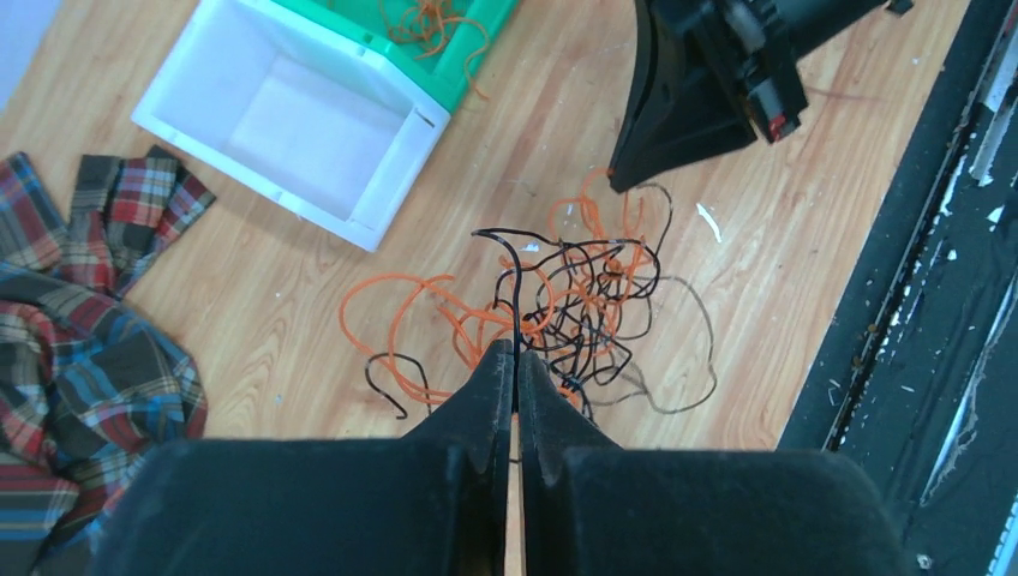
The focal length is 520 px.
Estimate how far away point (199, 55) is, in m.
0.368
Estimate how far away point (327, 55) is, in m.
0.374
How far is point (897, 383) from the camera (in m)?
0.373
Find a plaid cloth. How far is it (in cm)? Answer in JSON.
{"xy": [100, 384], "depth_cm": 39.0}
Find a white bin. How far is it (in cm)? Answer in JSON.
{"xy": [281, 102], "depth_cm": 43.0}
